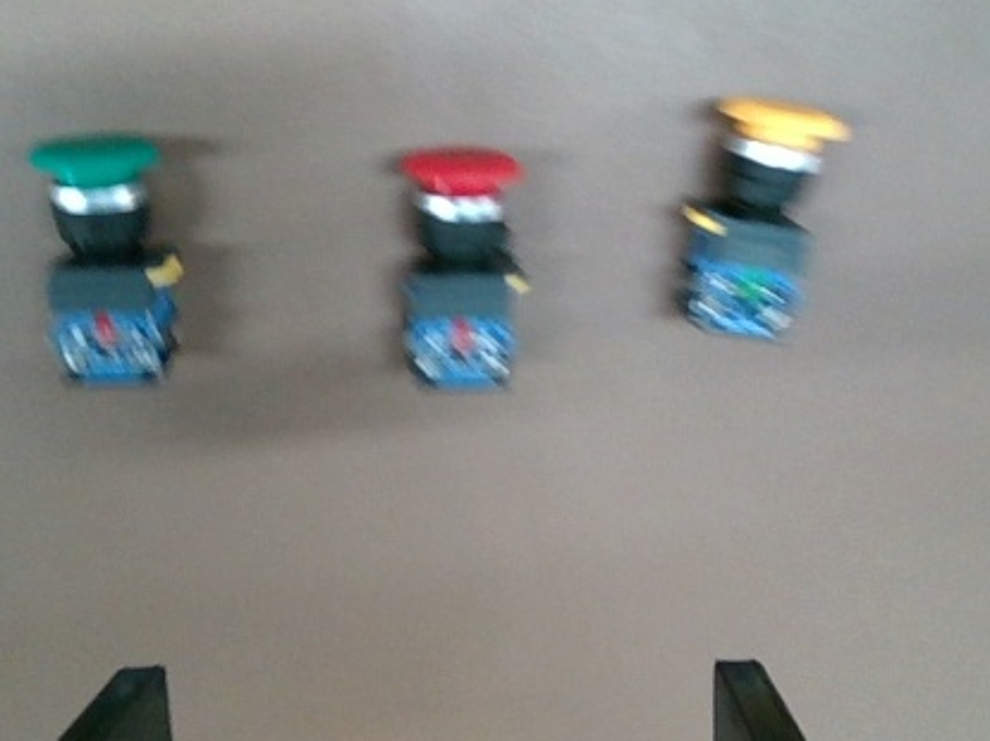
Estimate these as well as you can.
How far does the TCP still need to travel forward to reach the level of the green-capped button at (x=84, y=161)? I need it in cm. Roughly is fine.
13 centimetres
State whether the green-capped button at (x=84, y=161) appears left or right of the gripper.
Left
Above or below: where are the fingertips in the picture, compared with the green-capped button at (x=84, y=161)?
Below
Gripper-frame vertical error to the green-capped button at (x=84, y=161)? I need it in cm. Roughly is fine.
10 centimetres up
